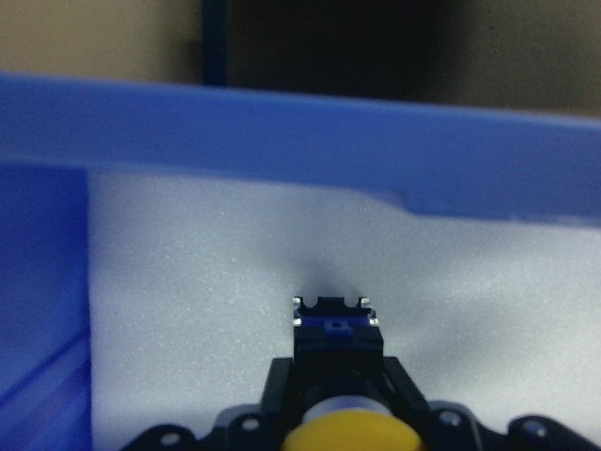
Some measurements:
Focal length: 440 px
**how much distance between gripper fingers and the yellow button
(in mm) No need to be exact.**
57 mm

